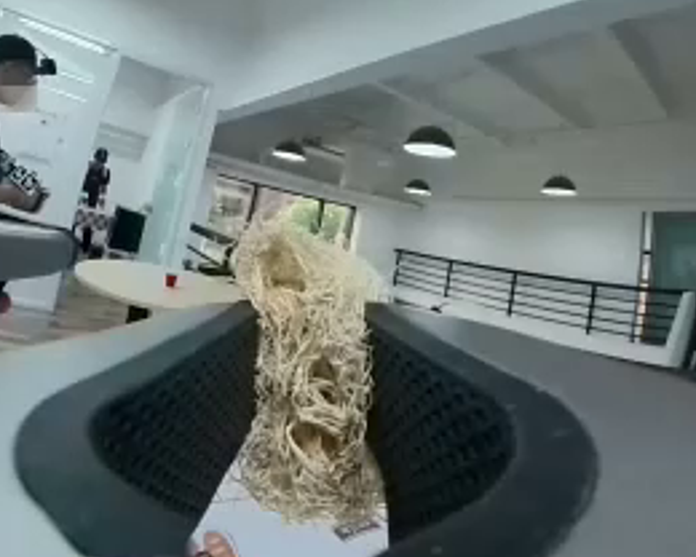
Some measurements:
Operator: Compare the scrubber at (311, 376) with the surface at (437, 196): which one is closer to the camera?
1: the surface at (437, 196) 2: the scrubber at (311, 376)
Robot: 2
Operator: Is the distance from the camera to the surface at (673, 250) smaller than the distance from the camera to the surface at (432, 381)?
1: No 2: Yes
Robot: 1
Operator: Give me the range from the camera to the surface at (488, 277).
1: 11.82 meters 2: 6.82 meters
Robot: 2
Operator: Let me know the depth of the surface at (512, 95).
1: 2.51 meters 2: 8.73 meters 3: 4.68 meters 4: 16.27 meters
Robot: 3
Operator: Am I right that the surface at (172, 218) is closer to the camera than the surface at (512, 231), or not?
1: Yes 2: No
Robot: 1
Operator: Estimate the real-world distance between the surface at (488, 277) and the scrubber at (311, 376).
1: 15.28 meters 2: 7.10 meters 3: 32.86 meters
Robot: 2
